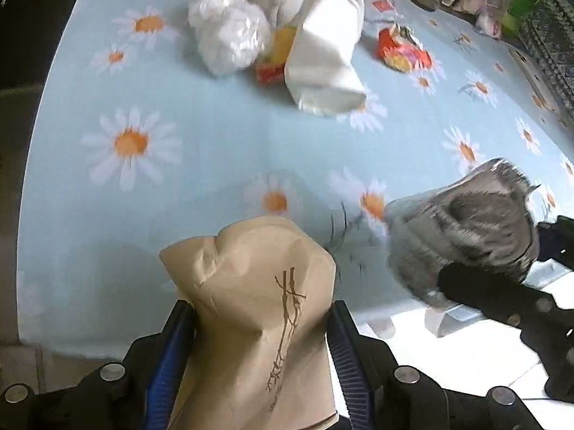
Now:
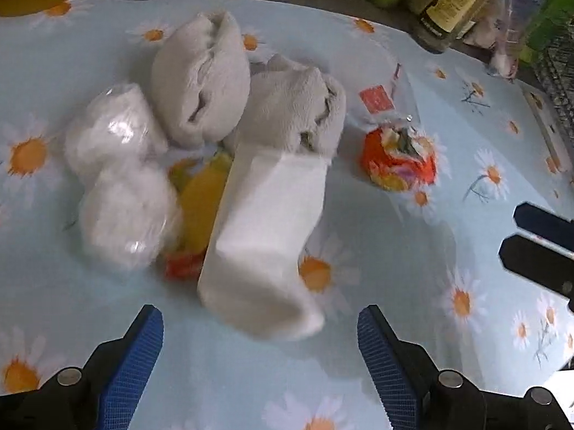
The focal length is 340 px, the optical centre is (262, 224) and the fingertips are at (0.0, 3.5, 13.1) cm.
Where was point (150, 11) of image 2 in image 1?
out of view
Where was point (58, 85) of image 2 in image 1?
out of view
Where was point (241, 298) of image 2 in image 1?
[316, 65]
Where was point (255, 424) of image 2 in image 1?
[323, 186]
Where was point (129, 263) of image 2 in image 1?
[240, 52]
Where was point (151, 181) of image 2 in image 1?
[257, 11]
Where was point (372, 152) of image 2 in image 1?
[384, 42]
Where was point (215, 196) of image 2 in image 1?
[289, 37]
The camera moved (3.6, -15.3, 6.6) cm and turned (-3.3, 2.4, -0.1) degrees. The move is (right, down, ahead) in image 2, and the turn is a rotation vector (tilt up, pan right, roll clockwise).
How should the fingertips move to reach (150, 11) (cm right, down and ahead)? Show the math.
Same point in image 1: out of view, so can't triangulate
Depth by eye ≈ 23.8 cm
Right of the camera ≈ -9.7 cm
Down from the camera ≈ -18.3 cm
Offset = (right, down, depth) - fingertips = (-9.7, -18.3, 23.8) - (0.0, 3.5, 13.1) = (-9.7, -21.8, 10.7) cm
Between the fingers? no
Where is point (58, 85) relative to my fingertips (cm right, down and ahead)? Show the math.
Same point in image 1: out of view, so can't triangulate
Depth by eye ≈ 19.5 cm
Right of the camera ≈ -14.6 cm
Down from the camera ≈ -9.9 cm
Offset = (right, down, depth) - fingertips = (-14.6, -9.9, 19.5) - (0.0, 3.5, 13.1) = (-14.6, -13.4, 6.4) cm
Between the fingers? no
